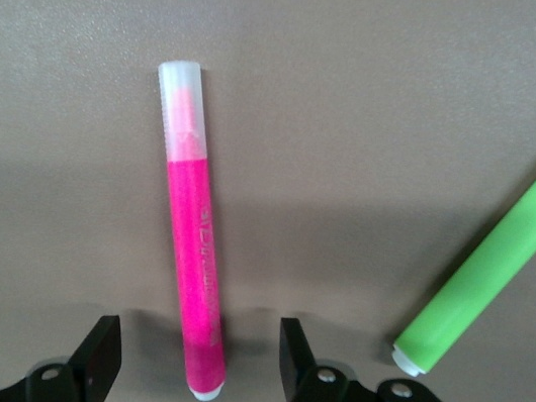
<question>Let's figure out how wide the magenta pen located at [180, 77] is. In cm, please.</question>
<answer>1.5 cm</answer>
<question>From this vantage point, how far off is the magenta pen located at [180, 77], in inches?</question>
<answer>5.5 in</answer>
